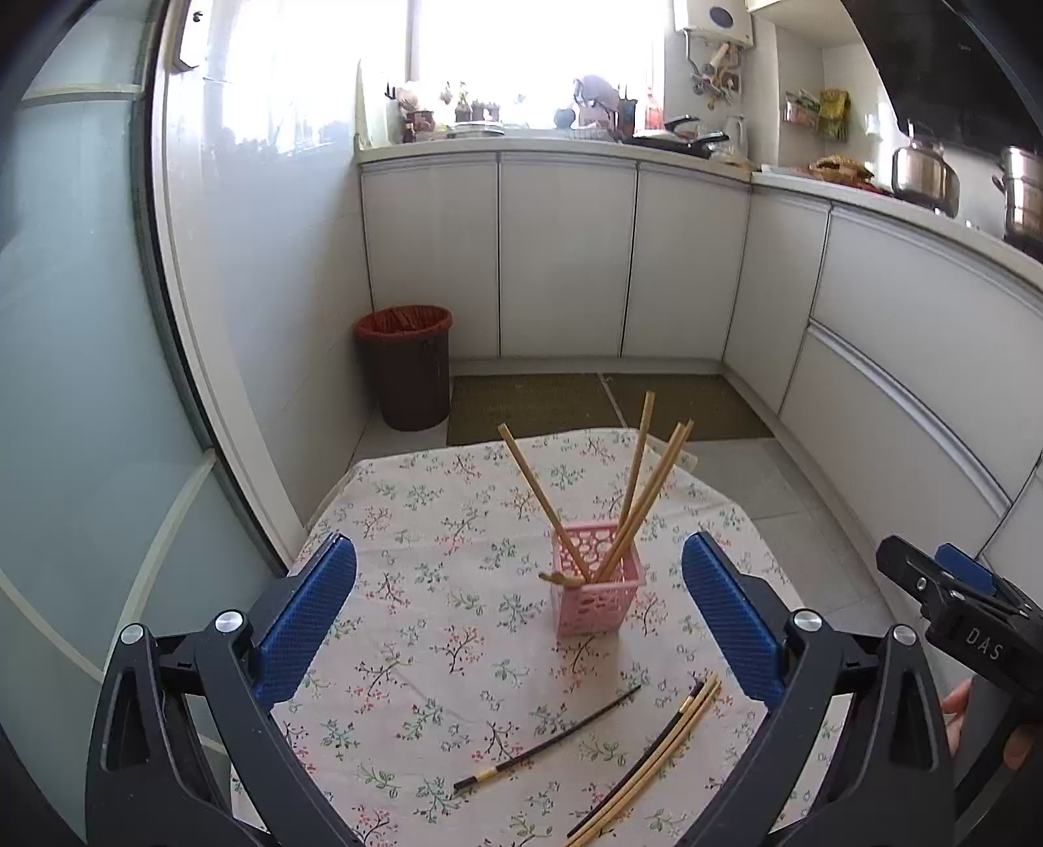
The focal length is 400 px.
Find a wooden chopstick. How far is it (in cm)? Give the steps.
Location: (628, 501)
Endpoints: (622, 525), (651, 392)
Size in pixels = √((651 - 622)² + (525 - 392)²) = 136 px
Actual size ≈ 13.2 cm
Depth = focal length × actual size / size in pixels = 400 × 13.2 / 136 = 38.8 cm
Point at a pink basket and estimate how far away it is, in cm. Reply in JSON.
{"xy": [585, 610], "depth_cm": 34.0}
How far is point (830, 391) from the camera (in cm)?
79.0
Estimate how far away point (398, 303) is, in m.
1.168
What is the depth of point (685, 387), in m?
1.329
